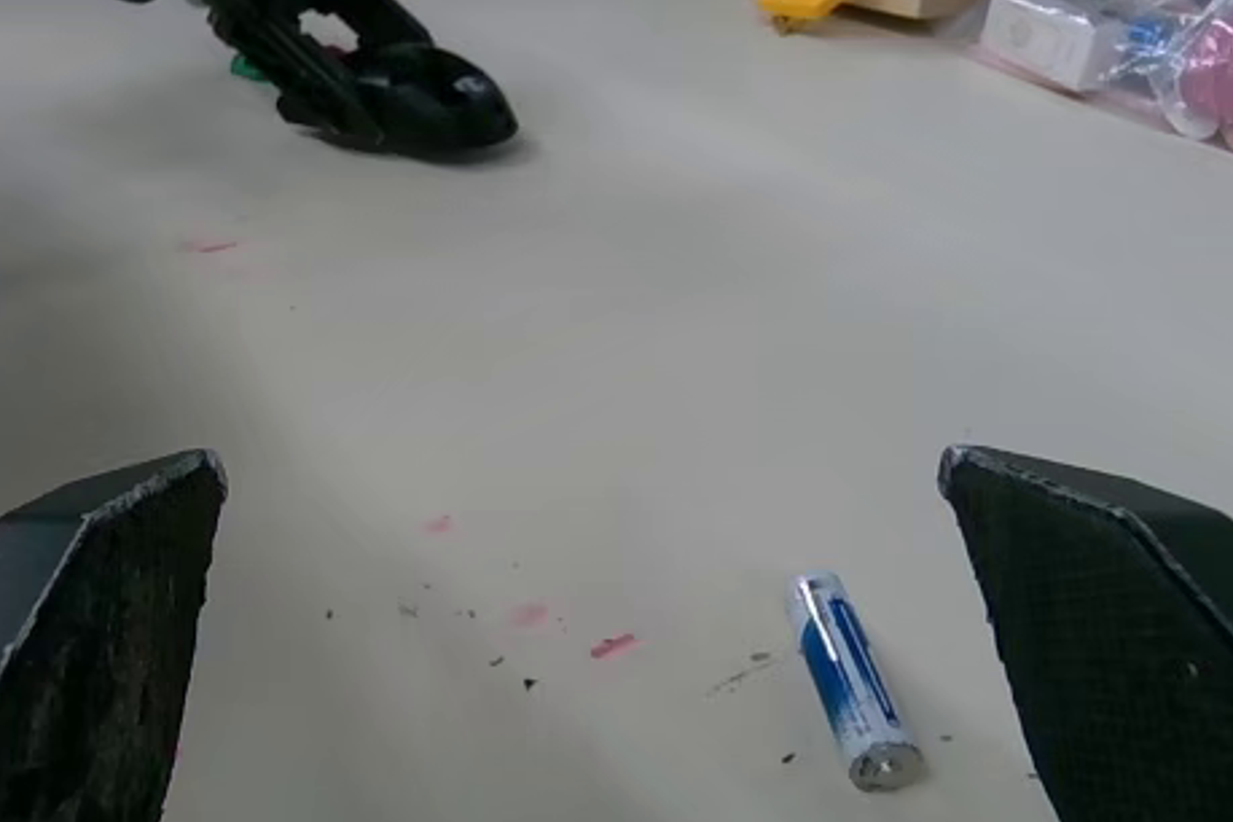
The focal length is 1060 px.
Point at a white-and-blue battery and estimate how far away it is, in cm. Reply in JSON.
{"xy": [879, 753], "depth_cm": 19.3}
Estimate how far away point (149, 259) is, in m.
0.366
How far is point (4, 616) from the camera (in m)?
0.064
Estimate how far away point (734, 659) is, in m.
0.223
